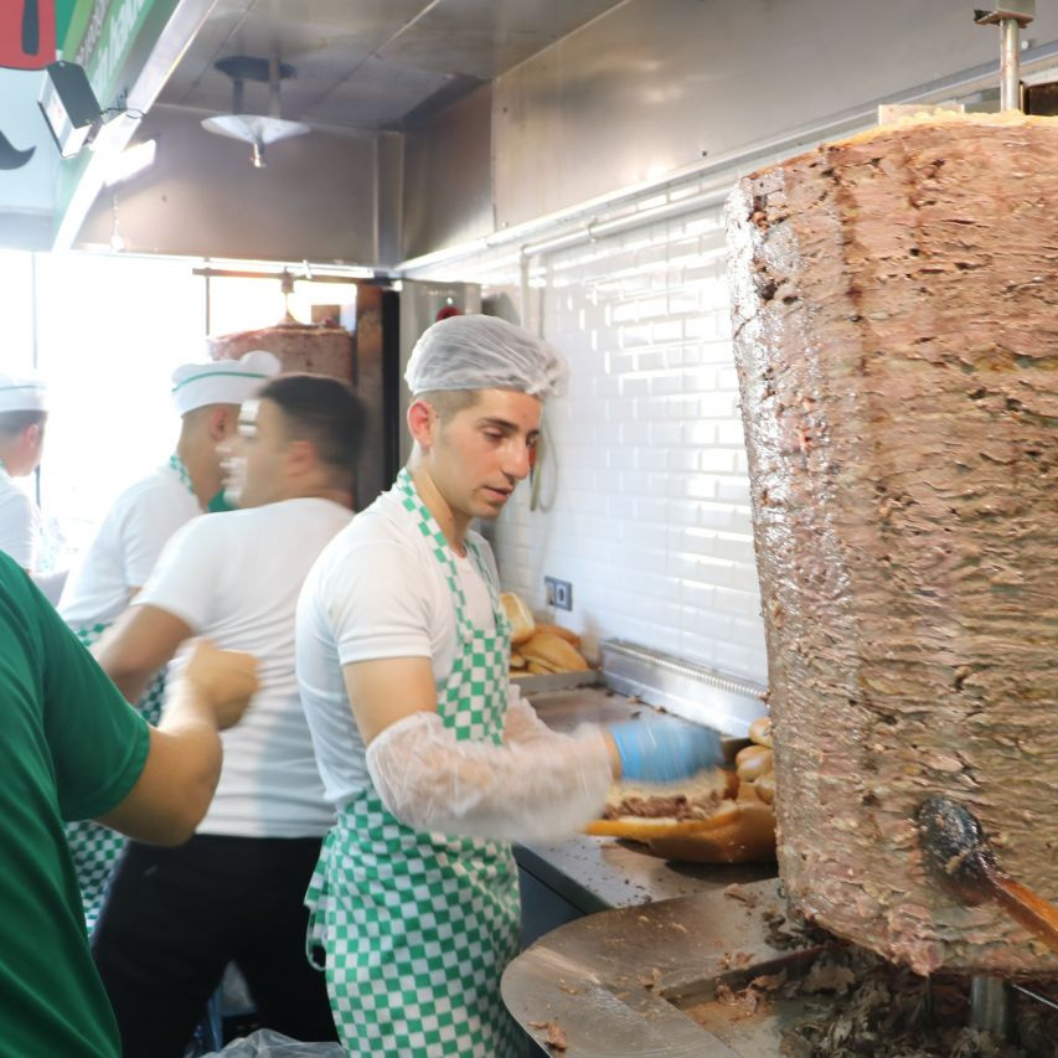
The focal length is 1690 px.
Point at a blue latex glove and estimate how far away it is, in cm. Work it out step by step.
Position in the image: (665, 751)
Edges: (614, 744), (722, 752)
Size in the image = √((722 - 614)² + (752 - 744)²) = 108 px
Actual size ≈ 16.1 cm
Distance = focal length · actual size / size in the image = 1690 · 16.1 / 108 = 251.9 cm
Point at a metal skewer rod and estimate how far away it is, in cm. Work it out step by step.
Position in the image: (1009, 63)
Edges: (1009, 20), (1011, 108)
Size in the image = √((1011 - 1009)² + (108 - 20)²) = 88 px
Actual size ≈ 9.5 cm
Distance = focal length · actual size / size in the image = 1690 · 9.5 / 88 = 182.4 cm
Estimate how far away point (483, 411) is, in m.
2.69
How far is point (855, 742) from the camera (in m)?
1.80
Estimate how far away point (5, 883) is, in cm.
167.5
